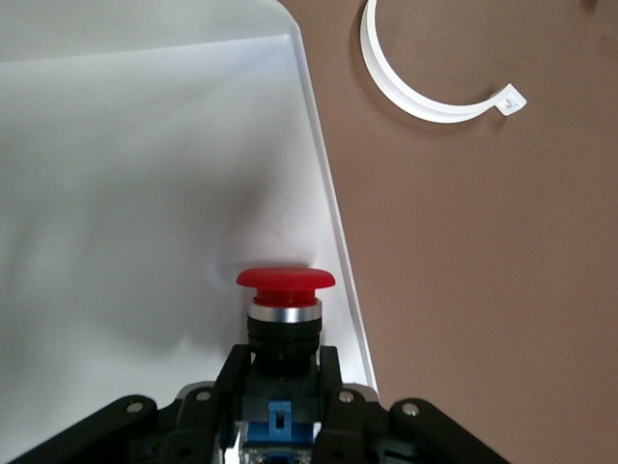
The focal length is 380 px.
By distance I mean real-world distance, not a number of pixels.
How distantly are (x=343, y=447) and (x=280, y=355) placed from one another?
48 mm

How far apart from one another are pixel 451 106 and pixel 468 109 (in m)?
0.02

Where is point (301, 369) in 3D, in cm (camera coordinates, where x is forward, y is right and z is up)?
(13.5, -0.3, -4.9)

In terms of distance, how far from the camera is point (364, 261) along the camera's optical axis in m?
0.33

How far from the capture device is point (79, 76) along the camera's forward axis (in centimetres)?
17.4

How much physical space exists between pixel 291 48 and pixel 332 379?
15.5cm

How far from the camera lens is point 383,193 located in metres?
0.34

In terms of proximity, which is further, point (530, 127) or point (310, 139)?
point (530, 127)

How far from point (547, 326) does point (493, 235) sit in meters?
0.10

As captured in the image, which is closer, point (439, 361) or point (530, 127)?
point (439, 361)

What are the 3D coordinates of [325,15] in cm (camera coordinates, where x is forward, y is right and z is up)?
(33.3, 1.3, 19.5)

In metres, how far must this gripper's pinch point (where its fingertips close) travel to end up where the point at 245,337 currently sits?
0.02

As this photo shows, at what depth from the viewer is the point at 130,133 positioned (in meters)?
0.18

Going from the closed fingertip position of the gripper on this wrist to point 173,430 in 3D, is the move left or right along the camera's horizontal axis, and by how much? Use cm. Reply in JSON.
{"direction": "left", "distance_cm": 2.6}

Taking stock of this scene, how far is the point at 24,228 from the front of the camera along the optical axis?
0.548ft

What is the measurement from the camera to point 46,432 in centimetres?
16.7

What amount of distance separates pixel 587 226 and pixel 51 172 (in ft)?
1.47

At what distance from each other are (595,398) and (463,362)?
0.15m

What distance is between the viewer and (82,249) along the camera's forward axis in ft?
0.56

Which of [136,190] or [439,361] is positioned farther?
[439,361]

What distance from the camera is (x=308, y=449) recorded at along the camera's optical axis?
0.12 meters

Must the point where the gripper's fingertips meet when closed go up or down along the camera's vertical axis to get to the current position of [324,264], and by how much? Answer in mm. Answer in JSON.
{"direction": "up", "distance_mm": 45}

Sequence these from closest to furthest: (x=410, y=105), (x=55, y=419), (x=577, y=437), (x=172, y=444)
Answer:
(x=172, y=444)
(x=55, y=419)
(x=410, y=105)
(x=577, y=437)

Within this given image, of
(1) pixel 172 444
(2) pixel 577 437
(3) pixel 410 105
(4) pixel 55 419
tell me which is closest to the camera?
(1) pixel 172 444

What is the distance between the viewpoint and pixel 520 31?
371 millimetres

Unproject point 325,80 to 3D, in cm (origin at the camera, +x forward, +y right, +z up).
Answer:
(33.0, 1.3, 13.5)

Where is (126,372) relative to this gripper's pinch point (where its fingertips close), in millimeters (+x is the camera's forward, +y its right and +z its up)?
(4, -73, -3)
